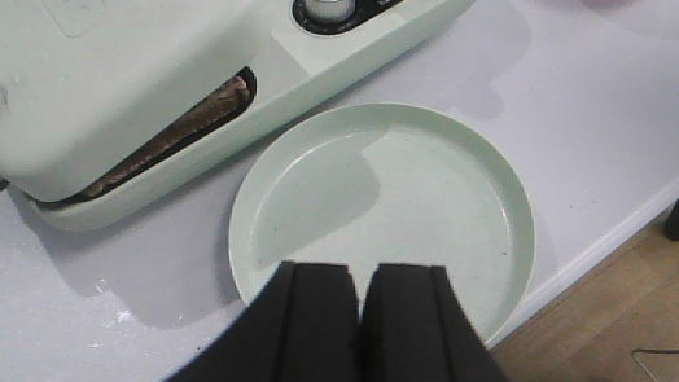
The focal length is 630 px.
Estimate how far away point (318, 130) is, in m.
0.424
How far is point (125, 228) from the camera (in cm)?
40.8
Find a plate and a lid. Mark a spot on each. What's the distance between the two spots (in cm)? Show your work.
Plate: at (369, 184), depth ~ 41.3 cm
Lid: at (82, 48), depth ~ 33.5 cm
Gap in the image plane ~ 16.8 cm
Depth gap = 41.3 - 33.5 = 7.8 cm
Straight-line distance = sqrt(gap in the image plane**2 + depth gap**2) = sqrt(16.8**2 + 7.8**2) = 18.5 cm
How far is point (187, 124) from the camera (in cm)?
36.2
